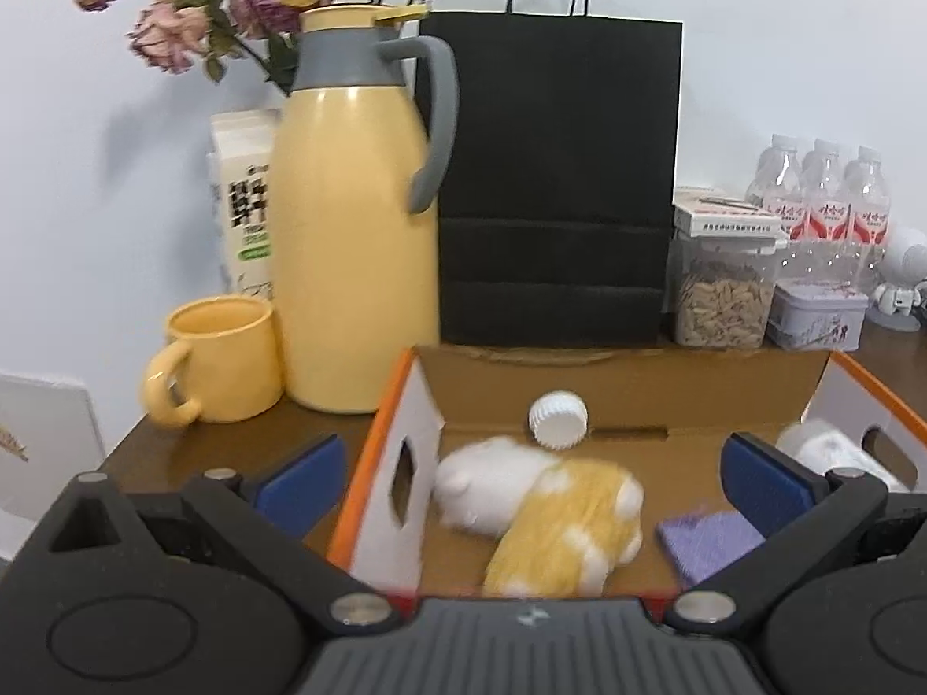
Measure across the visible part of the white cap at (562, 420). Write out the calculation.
Actual size: about 4.2 cm
Edges: (528, 420), (587, 420)
Size in the image = 587 - 528 = 59 px
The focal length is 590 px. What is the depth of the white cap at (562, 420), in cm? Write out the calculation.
Distance from the camera = focal length * actual size / size in the image = 590 * 4.2 / 59 = 42.0 cm
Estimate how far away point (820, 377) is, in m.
0.431
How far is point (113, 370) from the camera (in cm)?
70.7
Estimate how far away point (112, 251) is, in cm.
65.5
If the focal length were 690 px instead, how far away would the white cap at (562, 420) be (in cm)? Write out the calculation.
Distance from the camera = focal length * actual size / size in the image = 690 * 4.2 / 59 = 49.1 cm
